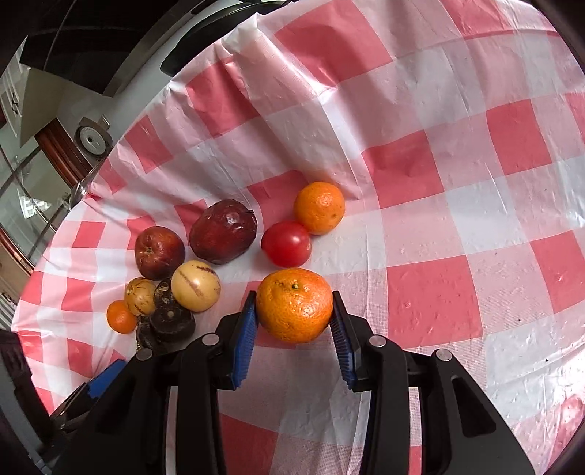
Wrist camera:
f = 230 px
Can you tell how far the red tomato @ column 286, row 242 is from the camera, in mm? That's 157 mm.
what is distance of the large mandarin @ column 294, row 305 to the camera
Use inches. I'd say 3.7 in.
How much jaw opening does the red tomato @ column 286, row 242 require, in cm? It's about 3.4 cm across.
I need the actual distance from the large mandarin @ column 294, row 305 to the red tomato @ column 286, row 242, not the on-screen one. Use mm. About 68 mm apart.
